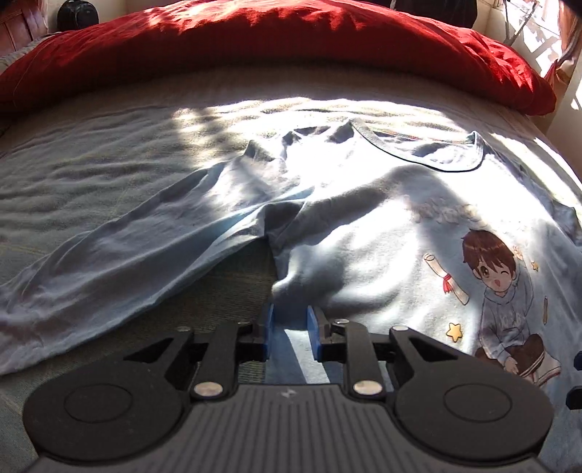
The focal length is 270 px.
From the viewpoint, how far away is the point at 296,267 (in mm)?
177

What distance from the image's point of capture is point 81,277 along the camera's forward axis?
0.175 meters

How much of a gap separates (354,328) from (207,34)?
566 millimetres

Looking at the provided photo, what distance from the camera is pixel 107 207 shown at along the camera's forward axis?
22.7 centimetres

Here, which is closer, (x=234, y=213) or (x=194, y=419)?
(x=194, y=419)

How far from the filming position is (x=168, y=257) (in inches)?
7.24

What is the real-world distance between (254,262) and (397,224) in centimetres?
11.9

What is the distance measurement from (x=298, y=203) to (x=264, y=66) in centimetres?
40.6

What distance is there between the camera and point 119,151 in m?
0.286

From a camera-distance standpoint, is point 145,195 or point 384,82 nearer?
point 145,195

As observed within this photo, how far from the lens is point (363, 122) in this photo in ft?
0.993

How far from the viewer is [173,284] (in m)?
0.169

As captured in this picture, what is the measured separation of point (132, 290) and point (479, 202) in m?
0.330

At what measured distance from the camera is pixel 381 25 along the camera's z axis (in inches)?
15.66

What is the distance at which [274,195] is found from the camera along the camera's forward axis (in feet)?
0.740

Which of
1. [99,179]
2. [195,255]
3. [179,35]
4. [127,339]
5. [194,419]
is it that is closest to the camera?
[194,419]

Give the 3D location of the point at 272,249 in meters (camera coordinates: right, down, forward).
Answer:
(-0.011, 0.003, 0.189)

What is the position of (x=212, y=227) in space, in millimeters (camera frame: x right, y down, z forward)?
(-56, -13, 195)

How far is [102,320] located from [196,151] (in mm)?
207

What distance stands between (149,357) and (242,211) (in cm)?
14.5

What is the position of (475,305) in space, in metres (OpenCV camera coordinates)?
(0.142, 0.045, 0.166)

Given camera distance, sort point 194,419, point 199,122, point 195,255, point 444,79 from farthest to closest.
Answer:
point 444,79, point 199,122, point 195,255, point 194,419

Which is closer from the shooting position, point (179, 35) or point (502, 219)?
point (502, 219)
